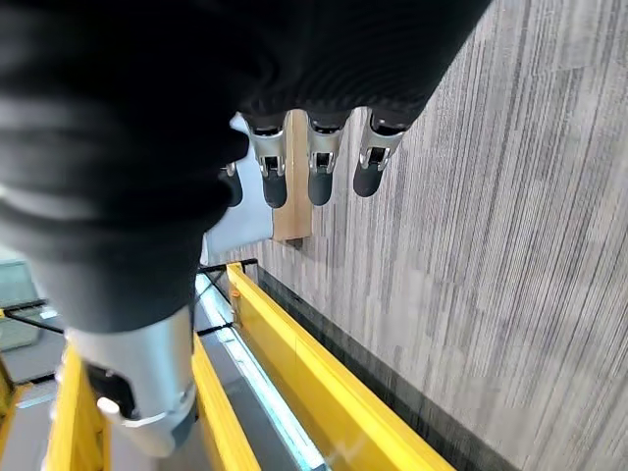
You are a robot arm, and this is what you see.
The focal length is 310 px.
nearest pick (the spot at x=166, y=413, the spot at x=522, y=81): the spot at x=166, y=413
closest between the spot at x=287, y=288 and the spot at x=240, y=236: the spot at x=240, y=236
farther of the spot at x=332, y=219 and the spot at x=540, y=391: the spot at x=332, y=219
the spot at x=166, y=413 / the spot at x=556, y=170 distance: 23.3 inches
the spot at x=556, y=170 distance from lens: 18.2 inches
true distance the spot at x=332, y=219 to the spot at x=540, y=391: 24.0 inches
